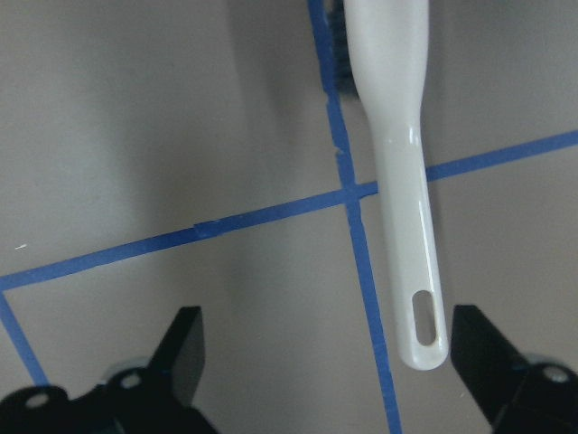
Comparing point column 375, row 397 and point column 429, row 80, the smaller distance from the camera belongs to point column 429, row 80.
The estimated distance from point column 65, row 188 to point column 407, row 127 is 20.2 centimeters.
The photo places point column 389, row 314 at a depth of 30.3 centimeters.
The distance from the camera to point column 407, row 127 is 20.4 centimeters.
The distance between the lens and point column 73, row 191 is 25.6 centimeters.
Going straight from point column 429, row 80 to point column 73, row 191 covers 22.6 centimeters.
